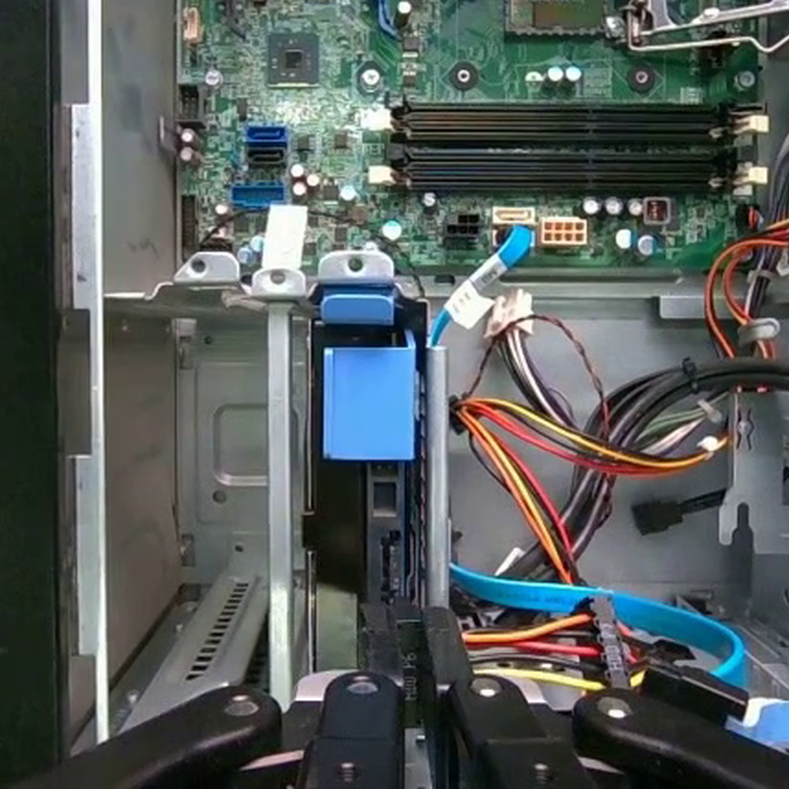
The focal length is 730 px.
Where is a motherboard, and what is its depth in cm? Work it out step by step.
Pixel: (416, 72)
Edge pixels: (177, 89), (760, 89)
Size in the image = 760 - 177 = 583 px
Real size ≈ 25.2 cm
Distance = focal length × real size / size in the image = 730 × 25.2 / 583 = 31.6 cm
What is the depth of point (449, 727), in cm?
11.2
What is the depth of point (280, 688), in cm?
17.7
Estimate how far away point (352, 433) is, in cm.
17.3
